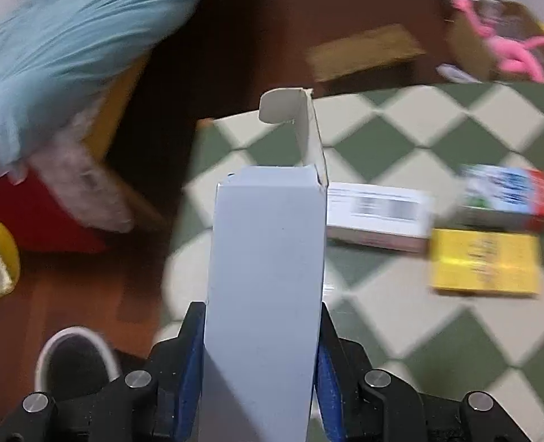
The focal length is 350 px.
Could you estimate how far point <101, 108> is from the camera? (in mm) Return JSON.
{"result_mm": 679}
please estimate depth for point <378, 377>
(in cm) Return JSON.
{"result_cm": 7.5}
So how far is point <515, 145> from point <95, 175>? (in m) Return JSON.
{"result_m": 0.708}
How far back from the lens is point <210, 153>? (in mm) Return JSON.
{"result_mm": 436}
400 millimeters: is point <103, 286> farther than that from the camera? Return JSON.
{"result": true}
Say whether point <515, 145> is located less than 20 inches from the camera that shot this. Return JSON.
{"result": true}
